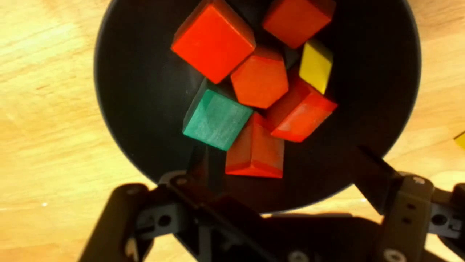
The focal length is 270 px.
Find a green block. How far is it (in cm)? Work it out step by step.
Position in the image: (217, 116)
Opposite edges: (199, 140), (229, 93)
Apparent size = √((229 - 199)² + (140 - 93)²) = 56 px
Real size ≈ 4.1 cm
Distance = focal length · real size / apparent size = 270 · 4.1 / 56 = 19.8 cm
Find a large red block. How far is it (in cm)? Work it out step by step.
Position in the image: (296, 115)
Opposite edges: (271, 134), (314, 88)
Apparent size = √((314 - 271)² + (134 - 88)²) = 63 px
Real size ≈ 4.1 cm
Distance = focal length · real size / apparent size = 270 · 4.1 / 63 = 17.6 cm
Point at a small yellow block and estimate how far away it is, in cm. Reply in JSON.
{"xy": [317, 56], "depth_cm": 16.9}
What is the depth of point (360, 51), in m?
0.16
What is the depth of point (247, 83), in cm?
17.2
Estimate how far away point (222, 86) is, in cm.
18.7
